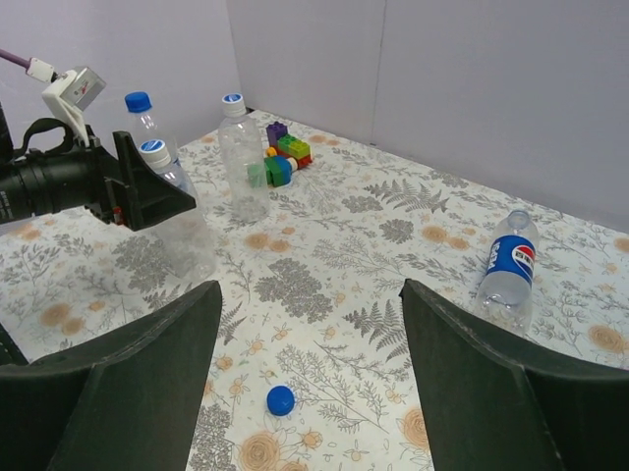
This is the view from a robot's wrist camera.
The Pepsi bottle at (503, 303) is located 420mm from the end effector's fingertips.
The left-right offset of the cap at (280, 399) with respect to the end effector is 36mm to the left.
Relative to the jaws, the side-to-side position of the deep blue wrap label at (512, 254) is 257mm to the right.
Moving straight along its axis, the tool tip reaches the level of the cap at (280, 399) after 54mm.
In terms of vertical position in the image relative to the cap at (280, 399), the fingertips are further up.
